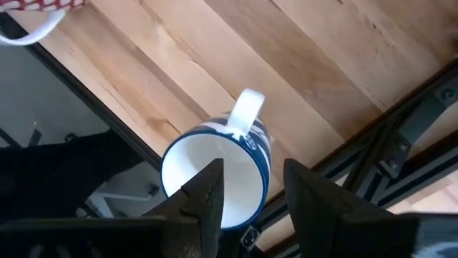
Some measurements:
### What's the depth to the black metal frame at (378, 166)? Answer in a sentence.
The black metal frame at (378, 166) has a depth from the camera of 185 mm.

